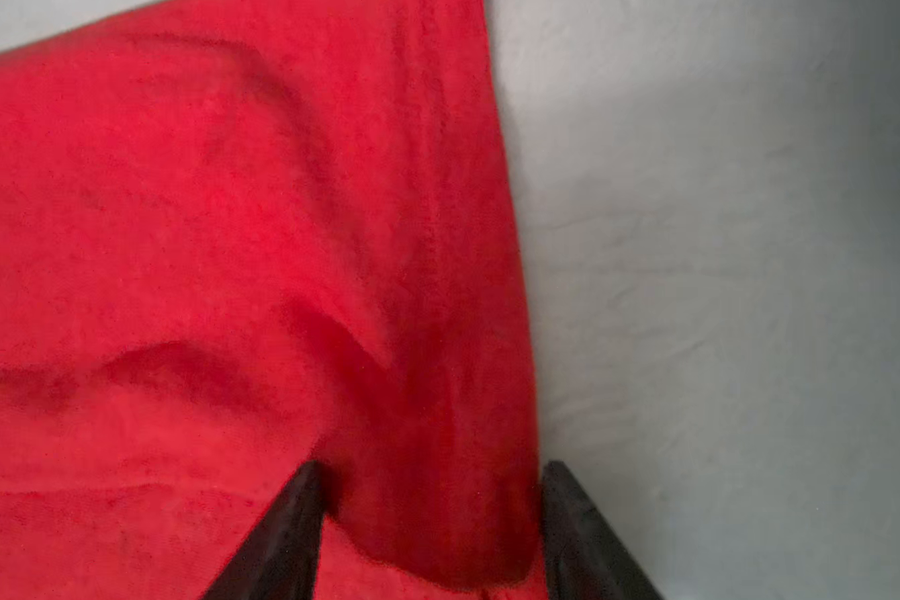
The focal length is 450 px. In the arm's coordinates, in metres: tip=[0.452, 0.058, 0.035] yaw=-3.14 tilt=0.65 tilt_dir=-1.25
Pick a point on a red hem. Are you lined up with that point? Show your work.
Red hem: pixel (438, 515)
Spot straight below the gripper: (437, 486)
Error right in the picture ≈ 0.000 m
Error up in the picture ≈ -0.006 m
Picture right, in the arm's axes = (cos(yaw), sin(yaw)) = (cos(-3.14), sin(-3.14)) = (-1.000, -0.002)
Picture up, in the arm's axes = (-sin(yaw), cos(yaw)) = (0.002, -1.000)
Move = error right * picture right + error up * picture up = 0.000 * (-1.000, -0.002) + (-0.006) * (0.002, -1.000) = (0.000, 0.006) m
Goal = tip + move = (0.452, 0.058) + (0.000, 0.006) = (0.452, 0.064) m
Distance to move = sqrt(0.000^2 + 0.006^2) = 0.006 m
Lined up (within 0.02 m)? 0.006 < 0.02, so yes
